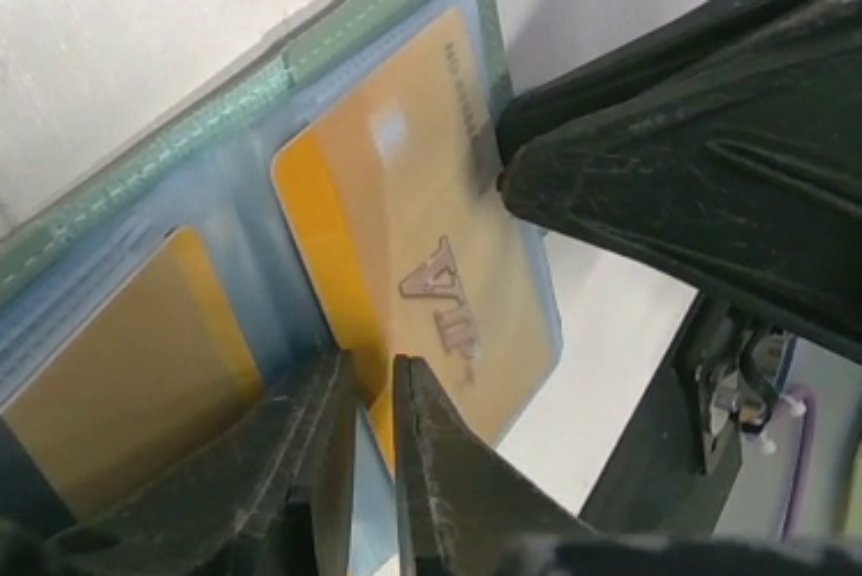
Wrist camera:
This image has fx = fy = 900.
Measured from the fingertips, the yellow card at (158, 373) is 1.7 inches away.
